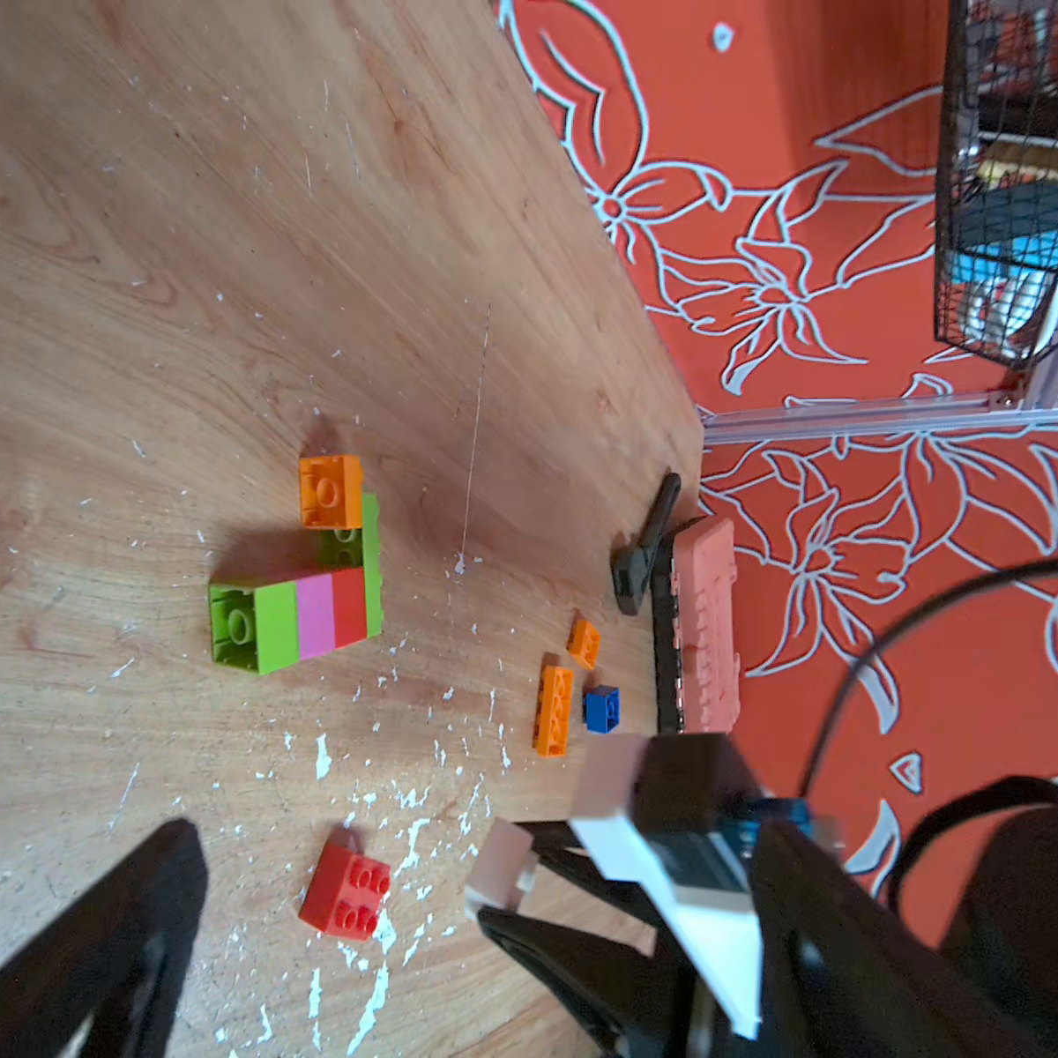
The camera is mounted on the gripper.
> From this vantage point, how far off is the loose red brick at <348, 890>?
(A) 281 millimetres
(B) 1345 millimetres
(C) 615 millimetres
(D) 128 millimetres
(A) 281 millimetres
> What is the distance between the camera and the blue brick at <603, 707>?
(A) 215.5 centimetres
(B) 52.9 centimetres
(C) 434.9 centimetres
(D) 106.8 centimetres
(B) 52.9 centimetres
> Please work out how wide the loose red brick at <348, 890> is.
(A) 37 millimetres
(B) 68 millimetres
(A) 37 millimetres
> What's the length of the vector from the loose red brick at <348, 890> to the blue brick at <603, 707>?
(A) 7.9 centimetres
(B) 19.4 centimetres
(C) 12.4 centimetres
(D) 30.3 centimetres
(D) 30.3 centimetres
